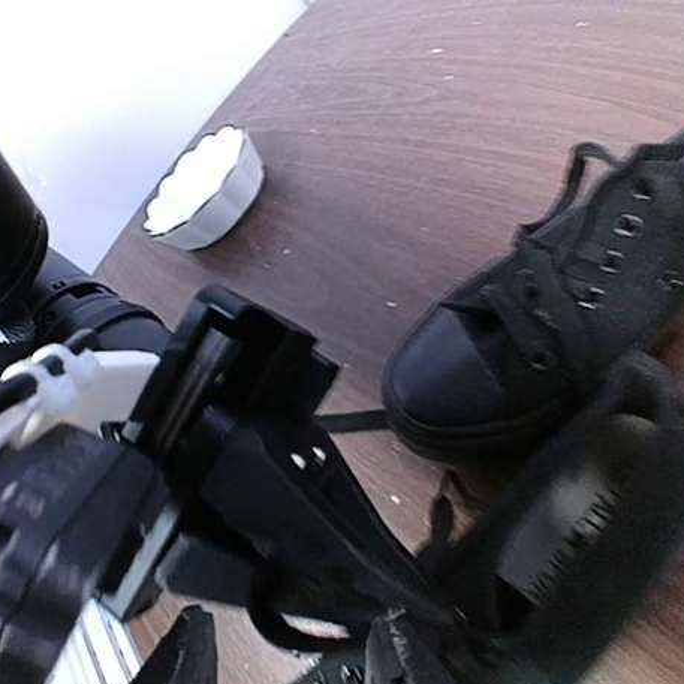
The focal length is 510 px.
- With image rows numbered from the top starting at zero, is the row number of the insole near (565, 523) larger than that of the shoe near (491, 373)?
- Yes
- If a tool sits on the left side of the shoe in the camera's view and pushes it sideways, will the shoe move away from the gripper?
- Yes
- In the camera image, with column numbers increasing leftward, does the shoe have a smaller or larger column number than the gripper?
- Smaller
- Suppose you trimmed away the left half of the picture. Would most of the insole remain?
- Yes
